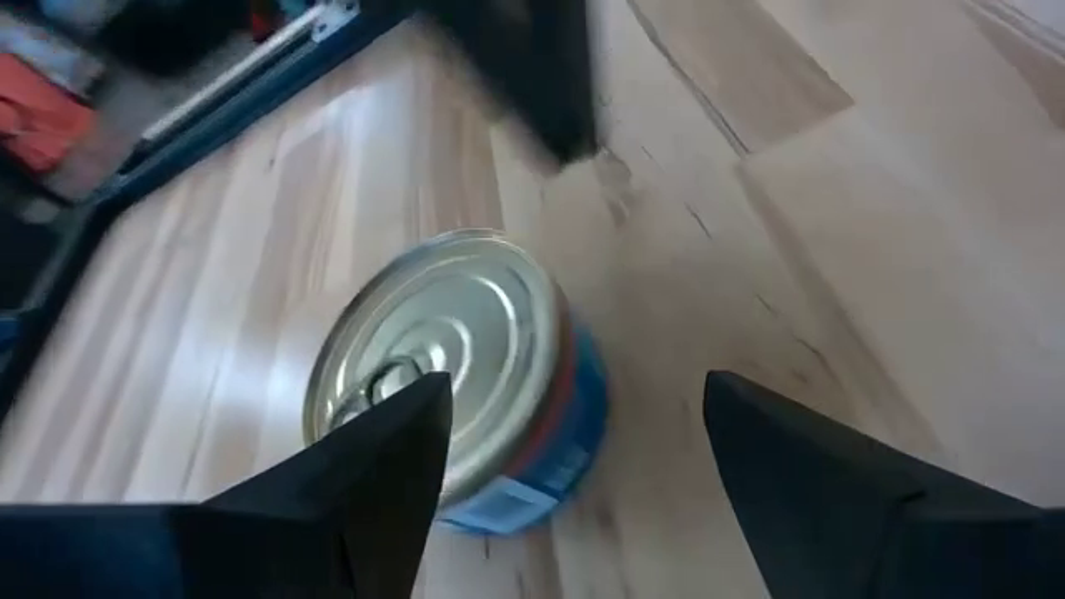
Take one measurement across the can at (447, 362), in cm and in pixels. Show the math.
Physical size ≈ 8.7 cm
Endpoints: (349, 304), (594, 451)
Size in pixels = sqrt((594 - 349)^2 + (451 - 304)^2) = 286 px
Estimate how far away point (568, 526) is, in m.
0.149
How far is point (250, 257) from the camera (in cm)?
33.2
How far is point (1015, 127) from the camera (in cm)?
14.7
